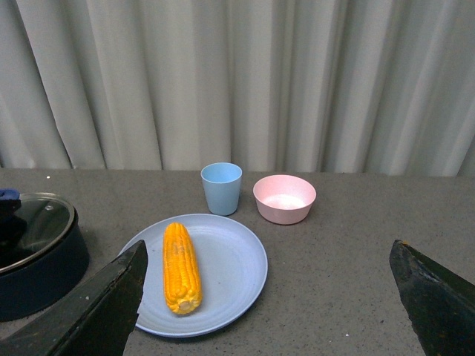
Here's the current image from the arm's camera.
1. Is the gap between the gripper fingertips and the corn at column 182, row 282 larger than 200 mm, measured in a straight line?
yes
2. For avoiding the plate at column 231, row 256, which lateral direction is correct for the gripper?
right
